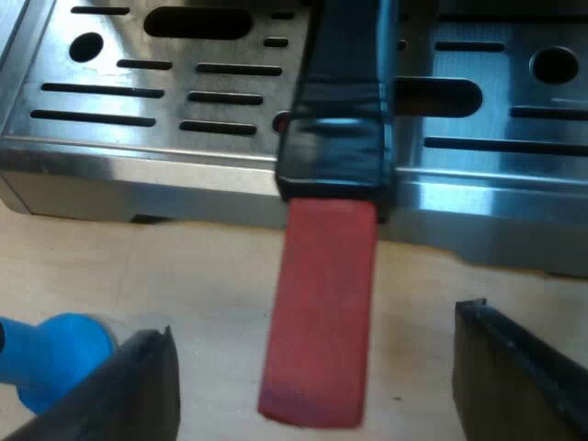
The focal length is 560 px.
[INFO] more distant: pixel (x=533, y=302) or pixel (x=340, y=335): Pixel (x=533, y=302)
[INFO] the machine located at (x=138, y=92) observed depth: 10.7 inches
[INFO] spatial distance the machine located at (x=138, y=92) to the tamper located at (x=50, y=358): 5.1 inches
